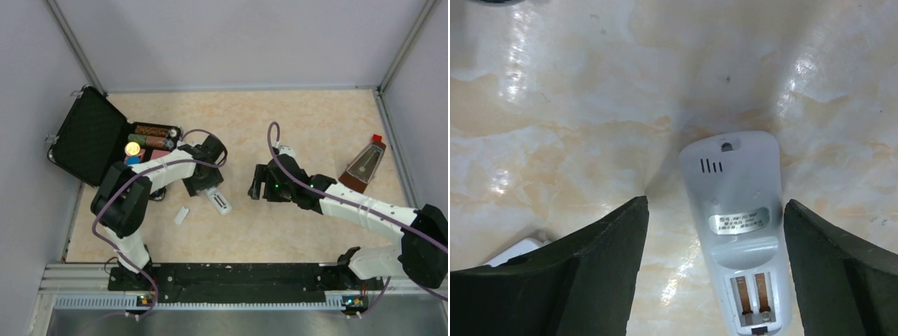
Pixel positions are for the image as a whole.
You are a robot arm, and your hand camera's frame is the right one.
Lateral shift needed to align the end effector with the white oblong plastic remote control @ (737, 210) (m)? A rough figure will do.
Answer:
0.01 m to the right
